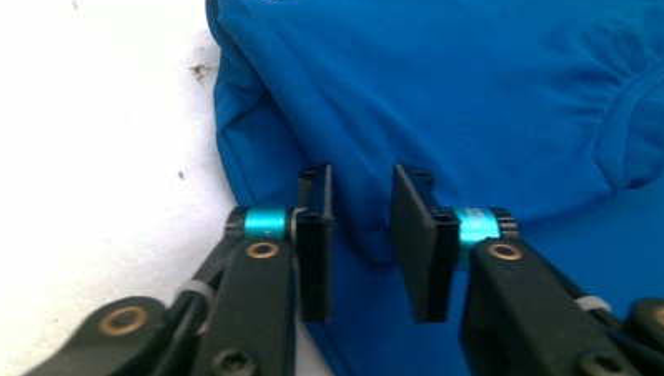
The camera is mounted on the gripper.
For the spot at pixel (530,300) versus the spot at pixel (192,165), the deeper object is the spot at pixel (192,165).
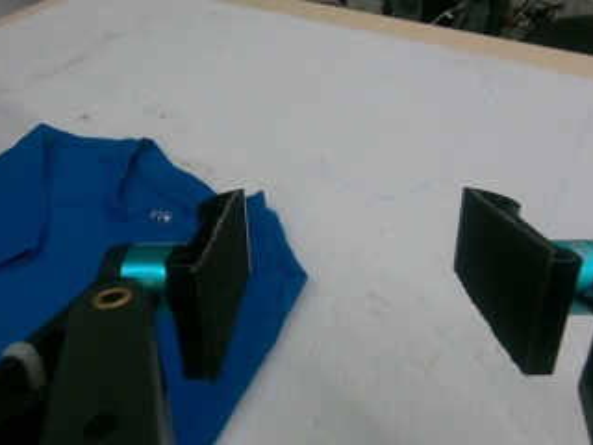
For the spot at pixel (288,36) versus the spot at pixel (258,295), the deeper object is the spot at pixel (288,36).
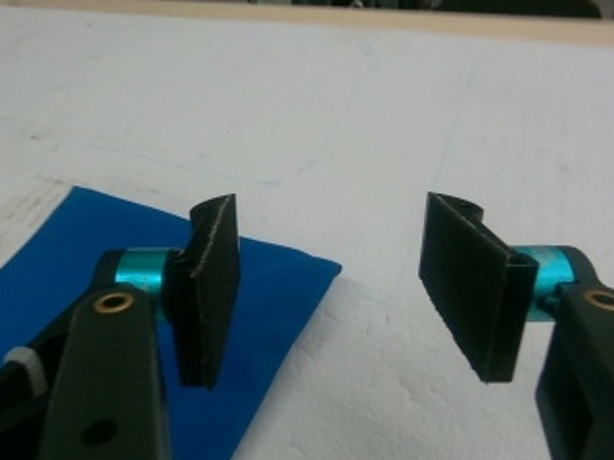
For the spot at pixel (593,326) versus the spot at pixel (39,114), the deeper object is the spot at pixel (39,114).
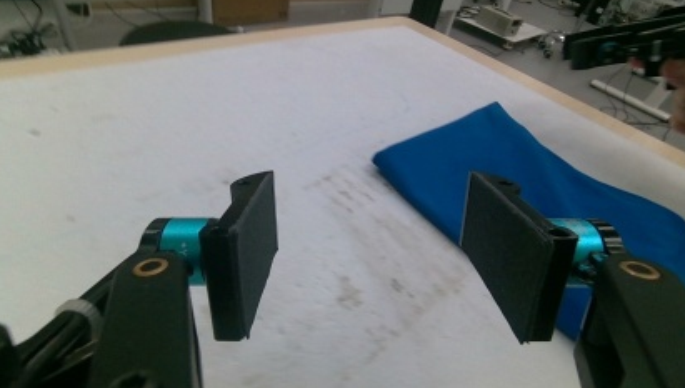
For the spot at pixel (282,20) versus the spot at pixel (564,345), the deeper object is the spot at pixel (282,20).
